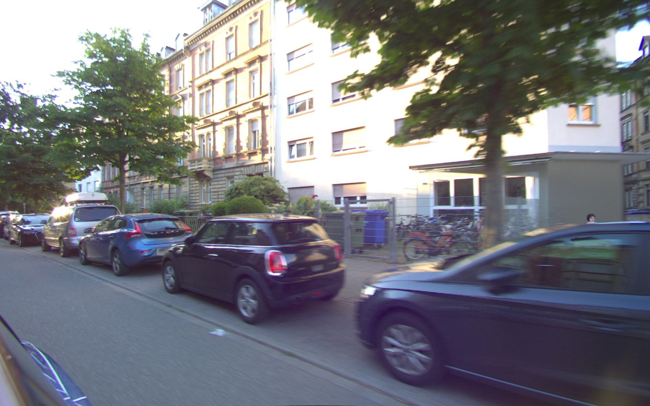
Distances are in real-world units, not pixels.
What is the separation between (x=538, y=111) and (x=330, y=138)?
15.5 metres

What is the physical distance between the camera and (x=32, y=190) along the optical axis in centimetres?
2501

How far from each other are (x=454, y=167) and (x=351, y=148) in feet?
20.2

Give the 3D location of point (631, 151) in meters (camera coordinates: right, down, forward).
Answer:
(10.65, -1.67, 11.53)

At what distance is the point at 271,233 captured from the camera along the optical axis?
457cm

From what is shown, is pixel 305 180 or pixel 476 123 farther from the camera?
pixel 305 180

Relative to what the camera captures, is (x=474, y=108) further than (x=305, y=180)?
No

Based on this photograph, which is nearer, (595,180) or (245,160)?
(595,180)

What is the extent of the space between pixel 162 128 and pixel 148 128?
27.2 inches

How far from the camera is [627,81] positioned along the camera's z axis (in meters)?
3.81

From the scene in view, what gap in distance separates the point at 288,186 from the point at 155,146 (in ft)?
31.7

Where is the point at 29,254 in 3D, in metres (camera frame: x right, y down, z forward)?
(-11.35, 1.98, 13.19)

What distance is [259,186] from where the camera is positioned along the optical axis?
19.1m

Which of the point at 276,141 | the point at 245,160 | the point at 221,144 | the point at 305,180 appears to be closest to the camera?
the point at 305,180

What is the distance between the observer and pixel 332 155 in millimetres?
19277

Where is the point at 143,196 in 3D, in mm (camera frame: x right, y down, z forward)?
(-19300, -570, 36873)

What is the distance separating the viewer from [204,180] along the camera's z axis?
28.2m

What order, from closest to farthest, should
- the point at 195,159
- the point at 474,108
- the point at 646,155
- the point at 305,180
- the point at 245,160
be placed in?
the point at 474,108 < the point at 646,155 < the point at 305,180 < the point at 245,160 < the point at 195,159

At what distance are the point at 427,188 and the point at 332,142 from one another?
6331 millimetres

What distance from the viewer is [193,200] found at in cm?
2933

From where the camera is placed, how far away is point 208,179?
91.0 feet

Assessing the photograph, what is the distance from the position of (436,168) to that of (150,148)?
1202 cm

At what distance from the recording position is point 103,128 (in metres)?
12.8
